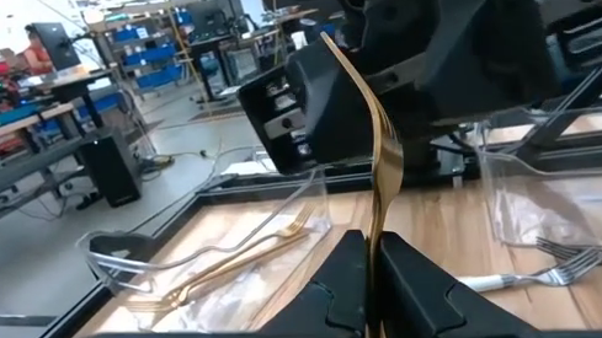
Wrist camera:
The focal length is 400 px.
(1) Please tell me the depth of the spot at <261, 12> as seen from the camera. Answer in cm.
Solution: It's about 513 cm away.
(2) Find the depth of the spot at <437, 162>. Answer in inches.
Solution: Roughly 22 in.
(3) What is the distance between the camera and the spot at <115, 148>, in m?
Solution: 3.33 m.
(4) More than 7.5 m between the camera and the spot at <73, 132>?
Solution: no
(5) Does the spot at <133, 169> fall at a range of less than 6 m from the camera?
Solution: yes
